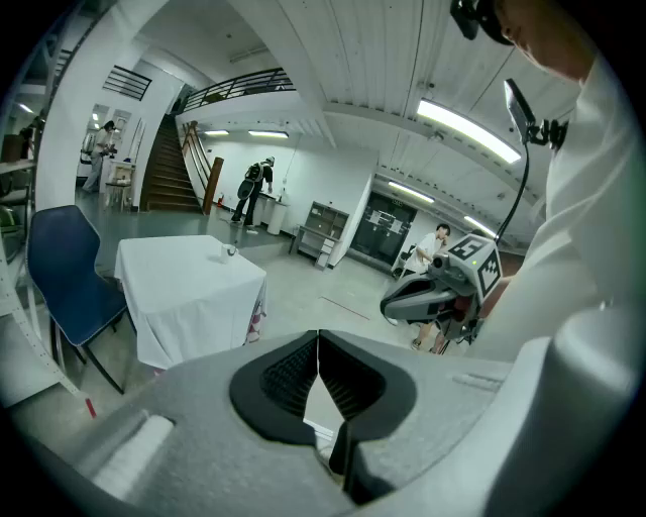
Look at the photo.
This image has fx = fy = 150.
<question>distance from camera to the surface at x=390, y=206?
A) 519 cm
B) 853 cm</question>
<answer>A</answer>
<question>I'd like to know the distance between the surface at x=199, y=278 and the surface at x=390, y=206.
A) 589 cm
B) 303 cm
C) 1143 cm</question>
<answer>A</answer>
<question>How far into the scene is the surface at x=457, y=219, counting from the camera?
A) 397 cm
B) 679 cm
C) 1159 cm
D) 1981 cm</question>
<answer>A</answer>
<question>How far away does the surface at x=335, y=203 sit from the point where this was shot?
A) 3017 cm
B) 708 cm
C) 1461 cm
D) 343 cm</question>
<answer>D</answer>
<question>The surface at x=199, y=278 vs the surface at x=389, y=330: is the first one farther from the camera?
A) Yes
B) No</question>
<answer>B</answer>
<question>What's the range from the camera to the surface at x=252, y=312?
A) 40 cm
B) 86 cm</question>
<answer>B</answer>
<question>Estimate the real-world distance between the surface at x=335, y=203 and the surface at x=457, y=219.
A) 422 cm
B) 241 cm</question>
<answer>A</answer>
